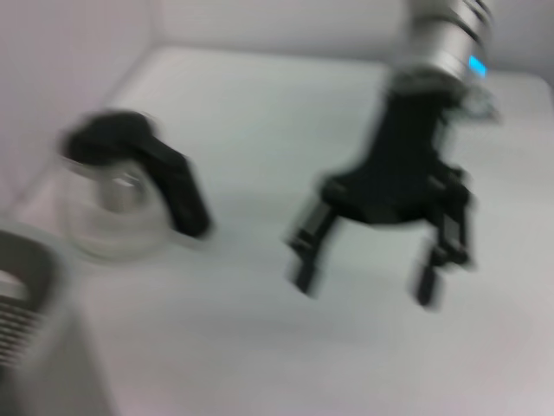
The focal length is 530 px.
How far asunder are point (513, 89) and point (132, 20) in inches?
21.52

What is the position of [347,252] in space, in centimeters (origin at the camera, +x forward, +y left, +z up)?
(53.6, -7.8, -4.2)

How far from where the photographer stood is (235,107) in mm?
752

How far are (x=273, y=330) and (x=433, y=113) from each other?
0.755 ft

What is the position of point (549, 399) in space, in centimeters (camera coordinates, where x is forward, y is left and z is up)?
(41.4, -21.7, -14.7)

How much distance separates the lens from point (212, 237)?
55.8 centimetres

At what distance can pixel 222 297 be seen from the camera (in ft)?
1.633

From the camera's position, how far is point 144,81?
2.626 ft

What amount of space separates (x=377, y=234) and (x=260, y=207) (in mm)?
132

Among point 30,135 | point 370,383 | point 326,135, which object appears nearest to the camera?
point 370,383

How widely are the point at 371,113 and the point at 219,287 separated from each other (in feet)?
1.170

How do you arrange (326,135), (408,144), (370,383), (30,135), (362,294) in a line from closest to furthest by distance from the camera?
(408,144)
(370,383)
(362,294)
(30,135)
(326,135)

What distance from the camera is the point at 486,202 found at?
58.9 centimetres

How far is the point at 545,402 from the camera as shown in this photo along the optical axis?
41.3cm

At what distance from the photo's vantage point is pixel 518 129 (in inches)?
27.21

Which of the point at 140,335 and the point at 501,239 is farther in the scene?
the point at 501,239

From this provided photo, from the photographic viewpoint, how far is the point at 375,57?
2.690 ft

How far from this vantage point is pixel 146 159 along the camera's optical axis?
47.2cm

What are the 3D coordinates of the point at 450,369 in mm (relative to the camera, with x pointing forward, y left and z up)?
(436, -147, -130)

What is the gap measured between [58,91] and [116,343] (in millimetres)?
303

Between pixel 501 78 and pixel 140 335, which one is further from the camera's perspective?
pixel 501 78

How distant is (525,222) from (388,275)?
0.562 ft

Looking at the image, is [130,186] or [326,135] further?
[326,135]
